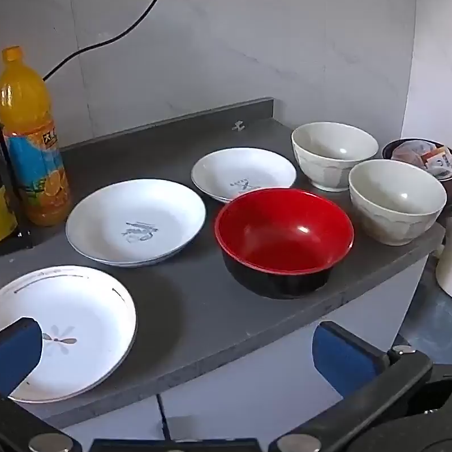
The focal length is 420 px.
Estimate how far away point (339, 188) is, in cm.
66.2
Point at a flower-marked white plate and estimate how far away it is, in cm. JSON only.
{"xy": [73, 322], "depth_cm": 49.0}
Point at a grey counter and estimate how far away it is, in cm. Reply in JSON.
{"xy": [198, 305], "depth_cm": 50.2}
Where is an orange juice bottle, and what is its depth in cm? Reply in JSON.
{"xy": [31, 137], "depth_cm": 56.6}
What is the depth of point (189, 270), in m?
0.551
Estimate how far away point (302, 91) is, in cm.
95.1
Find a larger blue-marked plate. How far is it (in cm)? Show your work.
Position in the image: (134, 221)
Edge pixels: (66, 234), (206, 212)
Size in pixels = sqrt((206 - 66)^2 + (234 - 212)^2) = 142 px
Physical size: about 20.4 cm
Depth = focal length * physical size / size in pixels = 420 * 20.4 / 142 = 60.3 cm
